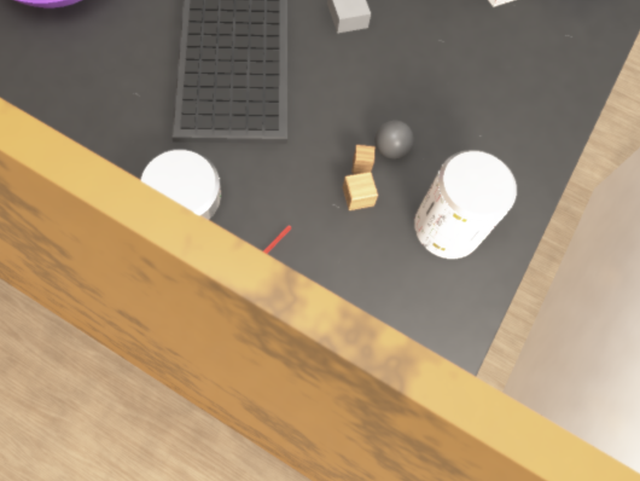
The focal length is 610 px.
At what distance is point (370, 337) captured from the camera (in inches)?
9.39

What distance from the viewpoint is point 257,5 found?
754 mm

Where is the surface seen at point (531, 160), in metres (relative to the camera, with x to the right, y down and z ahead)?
(0.246, -0.094, 0.721)

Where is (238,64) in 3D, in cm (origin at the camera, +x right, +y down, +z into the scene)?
(-9.7, -20.8, 71.9)

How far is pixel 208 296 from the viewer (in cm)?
27.6

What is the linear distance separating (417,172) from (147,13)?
390 mm

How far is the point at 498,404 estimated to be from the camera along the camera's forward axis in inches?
9.18

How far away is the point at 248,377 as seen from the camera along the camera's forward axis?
1.424ft

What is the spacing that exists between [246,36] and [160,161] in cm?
20.3

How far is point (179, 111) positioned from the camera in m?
0.692

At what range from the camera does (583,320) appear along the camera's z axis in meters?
1.048

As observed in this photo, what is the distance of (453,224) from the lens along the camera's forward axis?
59.0cm

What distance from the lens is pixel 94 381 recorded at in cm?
122.0

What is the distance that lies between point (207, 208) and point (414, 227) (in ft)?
0.738

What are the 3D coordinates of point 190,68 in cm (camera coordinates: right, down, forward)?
(-15.3, -20.2, 71.1)

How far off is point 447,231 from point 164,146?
1.074ft
